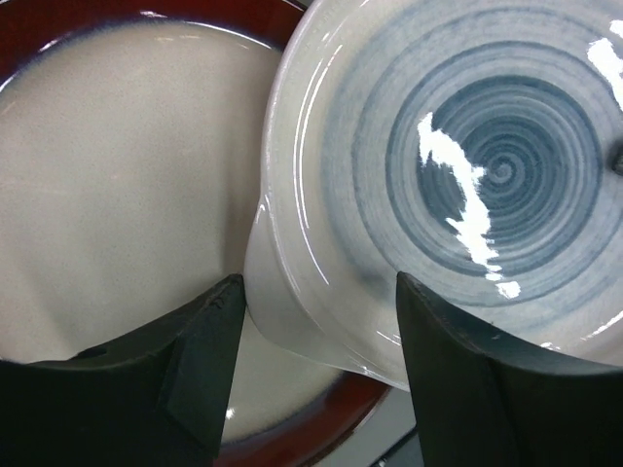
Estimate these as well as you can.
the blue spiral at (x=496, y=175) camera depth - 0.150 m
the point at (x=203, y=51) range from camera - 0.154 m
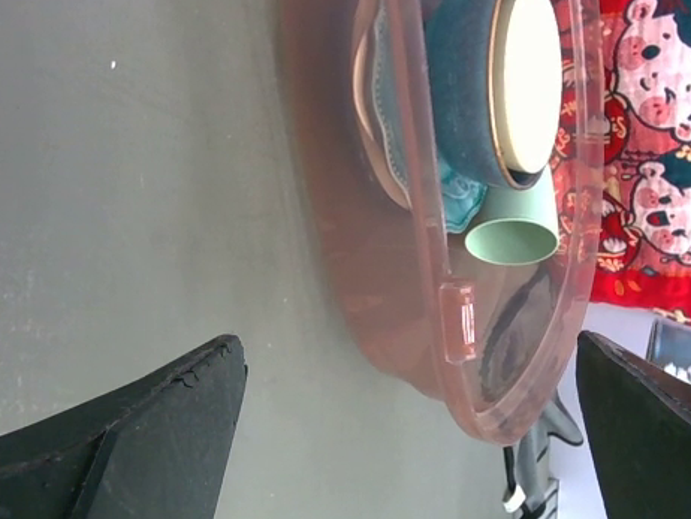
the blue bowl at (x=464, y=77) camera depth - 0.327 m
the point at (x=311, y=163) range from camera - 0.355 m
